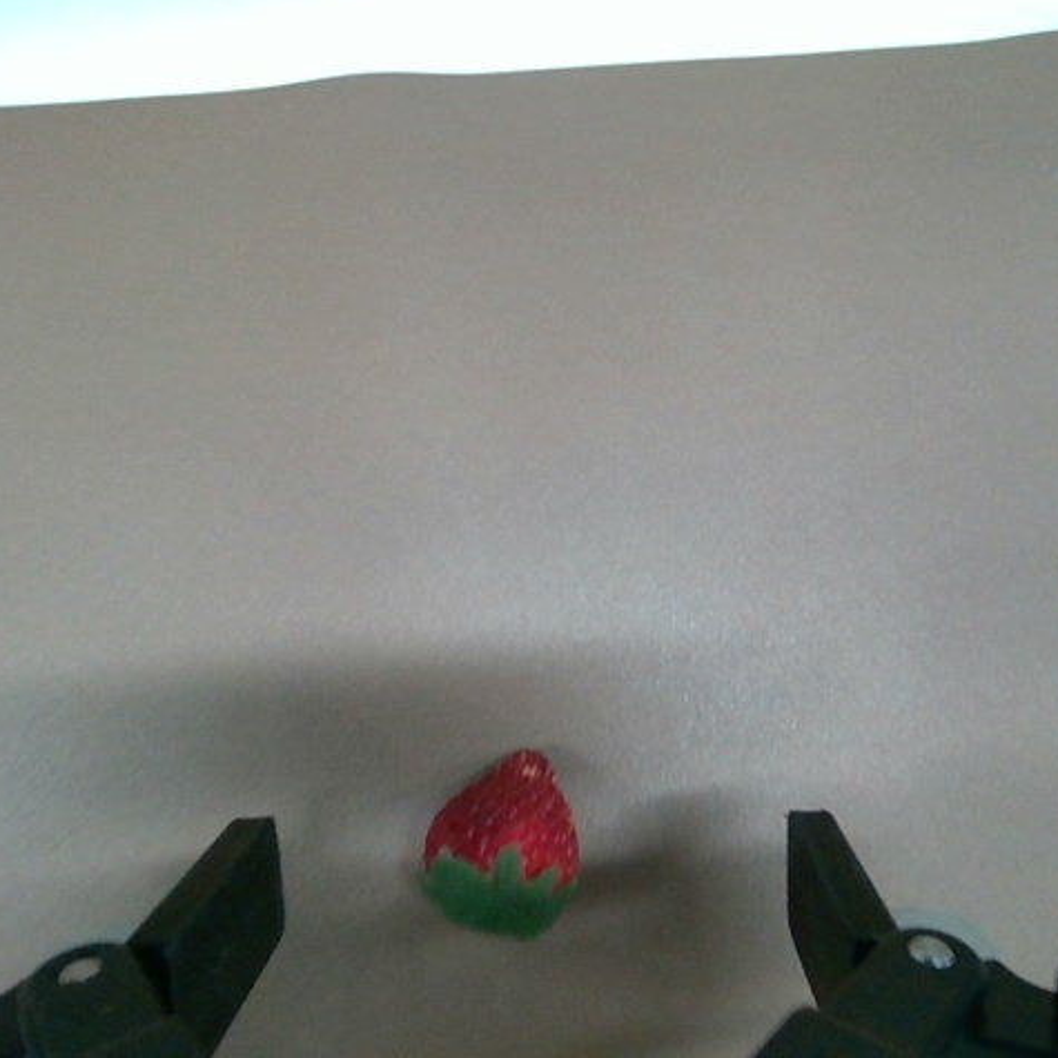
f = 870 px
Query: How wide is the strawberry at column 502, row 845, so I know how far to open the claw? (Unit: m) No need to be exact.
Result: Looks like 0.03 meters.
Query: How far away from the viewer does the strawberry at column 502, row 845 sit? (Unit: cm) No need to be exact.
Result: About 17 centimeters from the camera.
